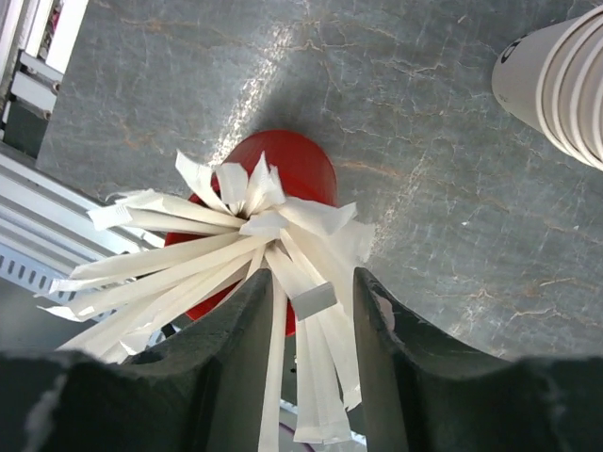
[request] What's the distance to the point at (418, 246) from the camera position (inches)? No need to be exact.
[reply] approx. 15 in
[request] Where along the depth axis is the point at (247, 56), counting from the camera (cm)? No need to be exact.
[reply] approx. 33 cm
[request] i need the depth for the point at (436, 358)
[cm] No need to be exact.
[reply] approx. 7 cm
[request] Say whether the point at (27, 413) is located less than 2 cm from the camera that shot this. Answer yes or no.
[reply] no
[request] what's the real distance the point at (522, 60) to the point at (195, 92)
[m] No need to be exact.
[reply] approx. 0.25 m
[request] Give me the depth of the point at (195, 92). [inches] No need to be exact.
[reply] approx. 14 in
